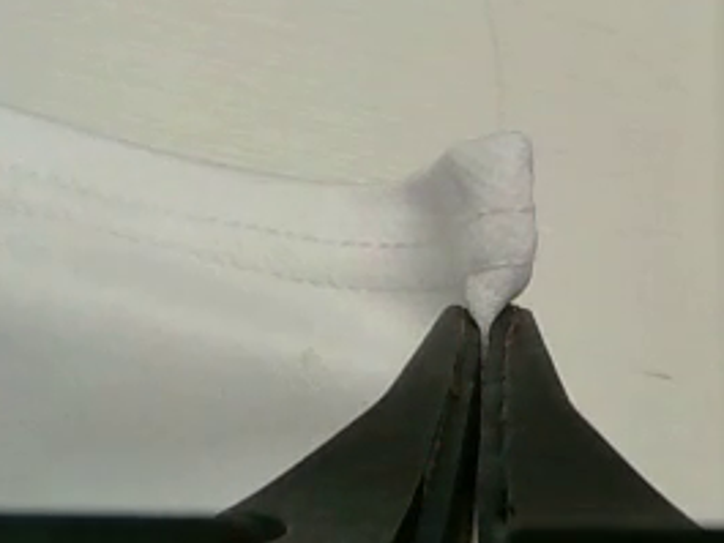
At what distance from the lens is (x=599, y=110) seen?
44.2cm

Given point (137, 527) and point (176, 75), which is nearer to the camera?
point (137, 527)

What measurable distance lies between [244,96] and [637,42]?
174mm

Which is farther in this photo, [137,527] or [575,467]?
[575,467]

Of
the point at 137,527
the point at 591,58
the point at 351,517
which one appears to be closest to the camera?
the point at 137,527

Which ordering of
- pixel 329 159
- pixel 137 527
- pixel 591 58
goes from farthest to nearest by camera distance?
pixel 591 58, pixel 329 159, pixel 137 527

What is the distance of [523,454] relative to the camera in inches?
3.64

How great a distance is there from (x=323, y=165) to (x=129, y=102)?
0.247 feet

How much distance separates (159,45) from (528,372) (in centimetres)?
34.0

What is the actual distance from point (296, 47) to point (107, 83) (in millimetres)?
73

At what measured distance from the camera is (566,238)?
41.5cm

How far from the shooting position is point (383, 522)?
3.06 inches

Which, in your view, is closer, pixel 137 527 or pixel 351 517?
pixel 137 527

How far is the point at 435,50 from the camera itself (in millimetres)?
444

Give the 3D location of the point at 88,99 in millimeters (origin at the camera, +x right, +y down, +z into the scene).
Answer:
(-100, -64, 413)

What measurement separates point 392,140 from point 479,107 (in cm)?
4.0

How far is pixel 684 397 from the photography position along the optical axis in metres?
0.39

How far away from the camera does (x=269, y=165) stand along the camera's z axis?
41.1 cm

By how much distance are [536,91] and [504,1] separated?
0.153 feet

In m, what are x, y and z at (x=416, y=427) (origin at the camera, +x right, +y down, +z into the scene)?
(0.005, 0.014, 0.100)

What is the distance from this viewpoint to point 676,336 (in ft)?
1.32

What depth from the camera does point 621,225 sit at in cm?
42.0

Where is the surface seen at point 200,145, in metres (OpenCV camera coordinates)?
(-0.059, -0.047, 0.411)
